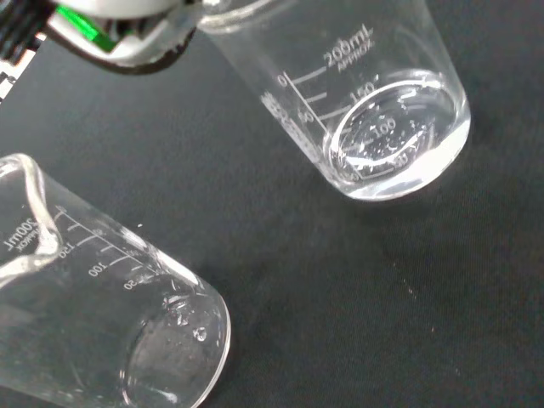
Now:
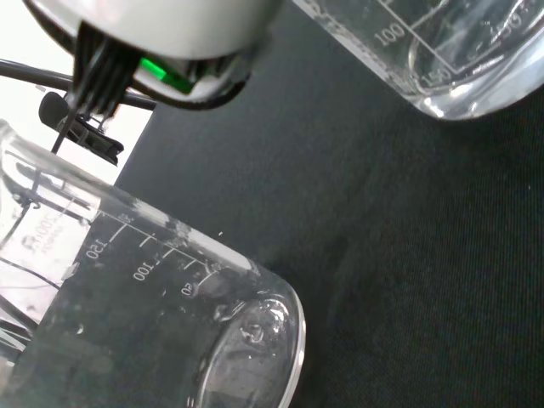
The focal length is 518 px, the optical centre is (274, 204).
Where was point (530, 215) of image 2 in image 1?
[393, 282]
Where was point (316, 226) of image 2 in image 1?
[239, 246]
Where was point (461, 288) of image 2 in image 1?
[346, 321]
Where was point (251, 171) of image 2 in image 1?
[171, 173]
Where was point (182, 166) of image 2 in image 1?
[84, 136]
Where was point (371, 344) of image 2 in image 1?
[282, 348]
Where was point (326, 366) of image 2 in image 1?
[247, 358]
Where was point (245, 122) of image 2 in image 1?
[162, 118]
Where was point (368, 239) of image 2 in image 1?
[283, 269]
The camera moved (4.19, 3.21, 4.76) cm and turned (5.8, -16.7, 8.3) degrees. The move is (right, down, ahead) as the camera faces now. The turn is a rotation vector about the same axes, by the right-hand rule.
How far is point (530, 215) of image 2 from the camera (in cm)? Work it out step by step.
Match in image 1: (393, 282)
Lens distortion: small
Without the rotation = (393, 282) rotated by (-5.8, 16.7, -8.3) degrees = (589, 317)
Parallax in y = 317 - 215 = 102 px
Pixels from centre = 317 - 204 = 113 px
Depth = (focal length * move down - pixels from centre * move ahead) / parallax = (518 * 3.21 - 113 * 4.76) / 102 = (1662.78 - 537.88) / 102 = 1124.9 / 102 = 11.0 cm
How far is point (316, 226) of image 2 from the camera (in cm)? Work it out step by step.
Match in image 1: (239, 246)
Lens distortion: small
Without the rotation = (239, 246) rotated by (-5.8, 16.7, -8.3) degrees = (403, 295)
Parallax in x = 403 - 316 = 87 px
Pixels from centre = 403 - 274 = 129 px
Depth = (focal length * move right - pixels from centre * move ahead) / parallax = (518 * 4.19 - 129 * 4.76) / 87 = (2170.42 - 614.04) / 87 = 1556.38 / 87 = 17.9 cm
